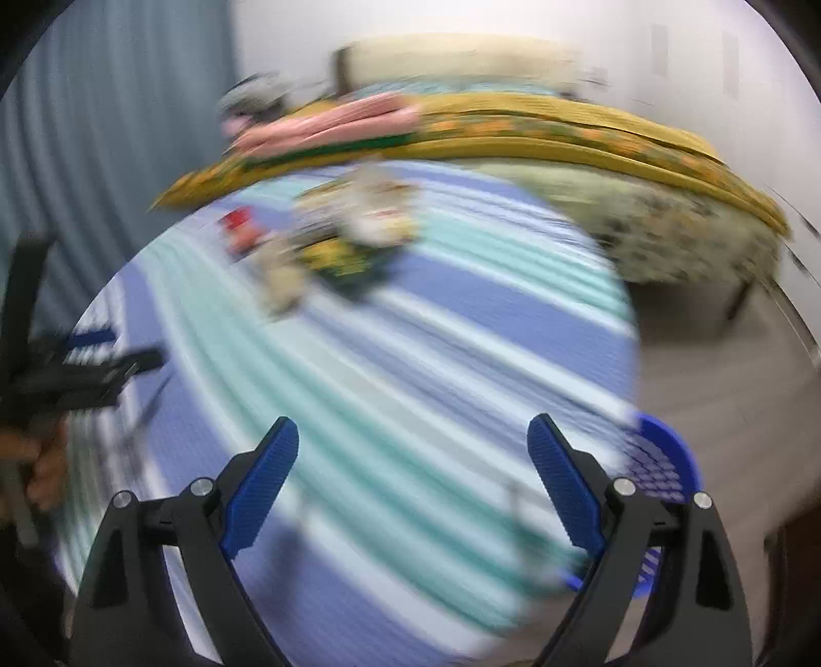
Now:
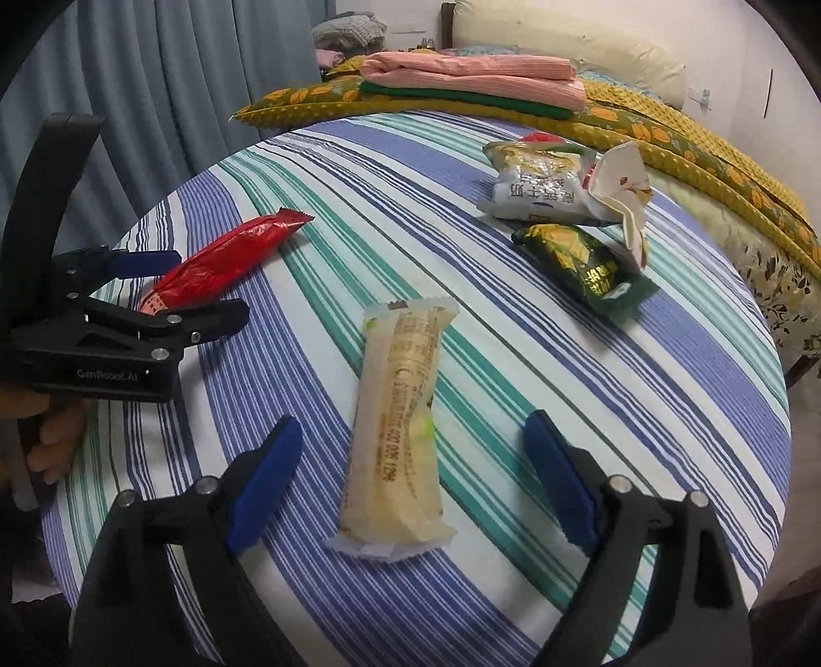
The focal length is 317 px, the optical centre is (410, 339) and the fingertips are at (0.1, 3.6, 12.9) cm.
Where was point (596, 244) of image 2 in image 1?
[348, 243]
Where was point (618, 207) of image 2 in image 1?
[352, 211]
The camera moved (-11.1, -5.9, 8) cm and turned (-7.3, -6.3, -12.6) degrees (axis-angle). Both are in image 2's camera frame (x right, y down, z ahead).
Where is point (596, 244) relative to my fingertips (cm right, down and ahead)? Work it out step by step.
In image 1: (348, 243)
Lens distortion: too large to triangulate
Estimated depth ~ 15.6 cm
Right of the camera ~ 10.9 cm
Down from the camera ~ -5.6 cm
Offset = (right, down, depth) - fingertips = (10.9, -5.6, 15.6) - (0.1, 3.6, 12.9) = (10.8, -9.2, 2.7) cm
If I closed now, would that point be between the fingertips? no
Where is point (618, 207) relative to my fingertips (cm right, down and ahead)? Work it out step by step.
In image 1: (352, 211)
Lens distortion: too large to triangulate
Estimated depth ~ 13.5 cm
Right of the camera ~ 11.4 cm
Down from the camera ~ -7.3 cm
Offset = (right, down, depth) - fingertips = (11.4, -7.3, 13.5) - (0.1, 3.6, 12.9) = (11.3, -10.9, 0.6) cm
If I closed now, would that point be between the fingertips? no
